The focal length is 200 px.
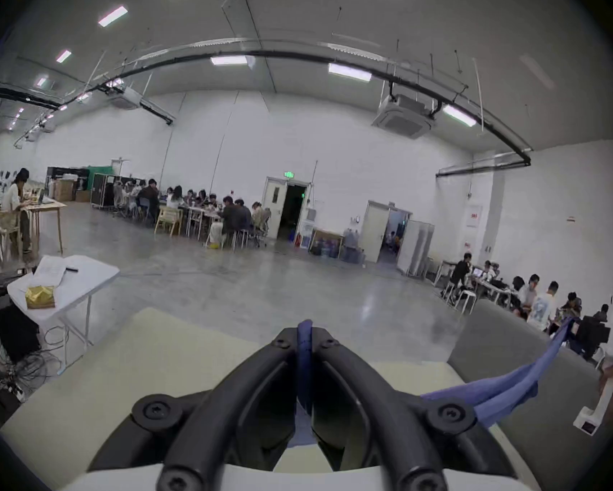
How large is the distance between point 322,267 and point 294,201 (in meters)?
2.955

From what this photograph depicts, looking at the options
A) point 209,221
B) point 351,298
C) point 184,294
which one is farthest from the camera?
point 209,221

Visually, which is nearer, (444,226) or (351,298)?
(351,298)

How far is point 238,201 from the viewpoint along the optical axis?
4753 mm

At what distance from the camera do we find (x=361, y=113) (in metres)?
6.160

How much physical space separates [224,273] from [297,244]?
12.739ft

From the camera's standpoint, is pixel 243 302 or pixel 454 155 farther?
pixel 454 155

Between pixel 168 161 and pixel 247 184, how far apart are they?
352.5cm

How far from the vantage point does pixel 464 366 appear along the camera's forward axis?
2.816ft

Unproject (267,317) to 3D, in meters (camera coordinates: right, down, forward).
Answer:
(-0.445, 0.819, 2.222)

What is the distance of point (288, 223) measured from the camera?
720.2 centimetres

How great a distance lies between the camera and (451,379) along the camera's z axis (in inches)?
33.66

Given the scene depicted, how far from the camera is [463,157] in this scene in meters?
6.280

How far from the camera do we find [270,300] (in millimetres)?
2636

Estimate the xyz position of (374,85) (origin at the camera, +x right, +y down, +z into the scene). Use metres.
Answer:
(2.002, -4.683, 4.610)

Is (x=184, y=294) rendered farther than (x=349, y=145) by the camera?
No

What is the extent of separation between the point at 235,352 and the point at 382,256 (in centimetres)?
750.3

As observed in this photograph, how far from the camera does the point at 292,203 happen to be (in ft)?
22.937

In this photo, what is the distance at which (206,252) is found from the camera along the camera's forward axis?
3.857m

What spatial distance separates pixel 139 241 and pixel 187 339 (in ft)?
12.487

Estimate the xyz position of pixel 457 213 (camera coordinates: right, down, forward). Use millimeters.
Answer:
(6031, -1266, 6672)

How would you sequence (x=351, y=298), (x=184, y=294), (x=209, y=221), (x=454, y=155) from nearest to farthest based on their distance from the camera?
(x=184, y=294)
(x=351, y=298)
(x=209, y=221)
(x=454, y=155)

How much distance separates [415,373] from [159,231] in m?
5.678
